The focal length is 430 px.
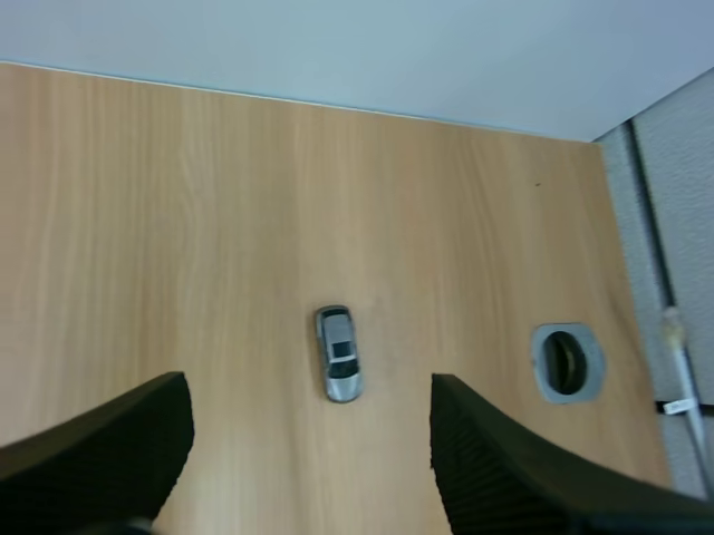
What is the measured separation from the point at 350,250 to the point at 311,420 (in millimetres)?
130

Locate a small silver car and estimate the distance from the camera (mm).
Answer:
(337, 354), 296 mm

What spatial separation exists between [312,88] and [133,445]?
1.006ft

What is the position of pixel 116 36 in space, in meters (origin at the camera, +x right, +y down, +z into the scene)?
(-0.152, -0.147, 0.267)

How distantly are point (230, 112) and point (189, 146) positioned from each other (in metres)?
0.04

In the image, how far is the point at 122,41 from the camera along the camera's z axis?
27.2 cm

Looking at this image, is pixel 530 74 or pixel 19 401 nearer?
pixel 19 401

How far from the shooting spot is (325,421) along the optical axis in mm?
304

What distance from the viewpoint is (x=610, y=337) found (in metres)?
0.41

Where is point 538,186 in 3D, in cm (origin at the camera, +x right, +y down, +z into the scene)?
(17.4, -8.3, 42.0)

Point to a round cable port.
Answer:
[569, 361]

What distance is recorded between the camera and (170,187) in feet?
1.00

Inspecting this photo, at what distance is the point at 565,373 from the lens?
0.38 m

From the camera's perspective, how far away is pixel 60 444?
0.07m

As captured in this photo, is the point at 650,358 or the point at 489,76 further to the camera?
the point at 650,358

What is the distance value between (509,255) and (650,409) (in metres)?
0.20

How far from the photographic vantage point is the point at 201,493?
0.883 feet

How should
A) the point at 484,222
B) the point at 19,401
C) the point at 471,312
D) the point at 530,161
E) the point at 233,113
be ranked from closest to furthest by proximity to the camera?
1. the point at 19,401
2. the point at 233,113
3. the point at 471,312
4. the point at 484,222
5. the point at 530,161

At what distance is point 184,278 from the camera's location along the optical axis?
29.5 cm
